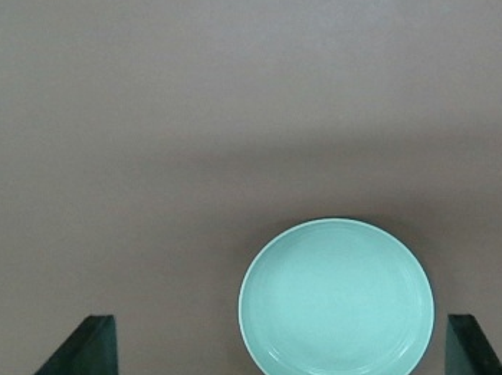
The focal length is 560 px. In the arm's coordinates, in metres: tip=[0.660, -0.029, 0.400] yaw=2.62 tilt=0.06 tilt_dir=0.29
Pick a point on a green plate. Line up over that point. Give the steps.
Green plate: pixel (337, 311)
Spot straight below the gripper: (323, 126)
Offset right in the picture ≈ 0.012 m
Offset up in the picture ≈ -0.194 m
Picture right, in the arm's axes = (cos(yaw), sin(yaw)) = (cos(2.62), sin(2.62)) = (-0.867, 0.498)
Picture up, in the arm's axes = (-sin(yaw), cos(yaw)) = (-0.498, -0.867)
Move = offset right × picture right + offset up × picture up = 0.012 × (-0.867, 0.498) + (-0.194) × (-0.498, -0.867) = (0.086, 0.174) m
Target = tip + move = (0.660, -0.029) + (0.086, 0.174) = (0.746, 0.145) m
Length of the move = √(0.086² + 0.174²) = 0.194 m
Lined up before the move (within 0.02 m)? 0.194 ≥ 0.02, so no
